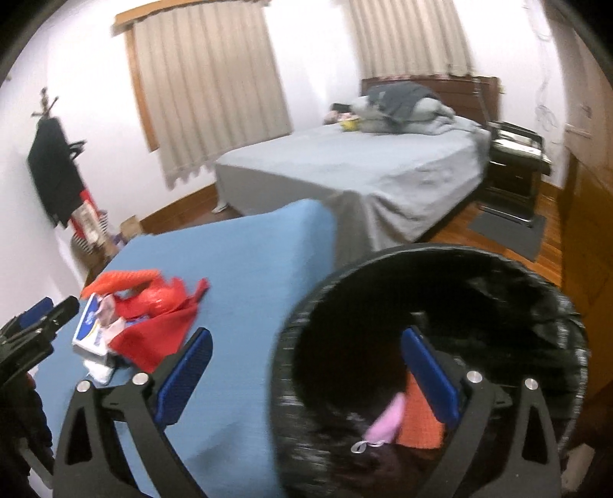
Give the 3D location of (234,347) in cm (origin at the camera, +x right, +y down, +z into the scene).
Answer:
(-8.0, 9.6, 24.0)

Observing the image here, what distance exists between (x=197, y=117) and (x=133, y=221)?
1247 mm

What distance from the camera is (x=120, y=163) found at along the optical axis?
64.81 inches

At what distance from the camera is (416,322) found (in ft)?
0.98

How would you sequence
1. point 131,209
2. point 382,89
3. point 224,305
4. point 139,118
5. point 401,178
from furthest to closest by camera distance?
point 131,209 → point 139,118 → point 382,89 → point 401,178 → point 224,305

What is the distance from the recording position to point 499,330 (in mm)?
232

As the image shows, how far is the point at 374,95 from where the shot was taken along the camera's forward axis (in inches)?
53.72

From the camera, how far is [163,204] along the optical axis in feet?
7.03

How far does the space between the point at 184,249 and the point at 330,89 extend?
10.954ft

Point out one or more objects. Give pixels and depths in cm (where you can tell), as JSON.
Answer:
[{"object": "black-lined bin", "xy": [535, 279]}, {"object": "pink mask", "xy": [387, 421]}, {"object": "grey bed", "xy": [345, 165], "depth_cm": 84.5}]

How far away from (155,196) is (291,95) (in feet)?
6.62

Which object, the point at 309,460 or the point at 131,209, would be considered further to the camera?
the point at 131,209

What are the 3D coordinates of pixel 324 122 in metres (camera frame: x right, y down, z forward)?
(0.247, -1.929, 2.876)

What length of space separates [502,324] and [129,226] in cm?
268.6

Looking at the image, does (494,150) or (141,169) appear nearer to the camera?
(494,150)

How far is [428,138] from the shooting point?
3.848 feet

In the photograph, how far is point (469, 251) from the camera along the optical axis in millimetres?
260

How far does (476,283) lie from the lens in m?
0.26
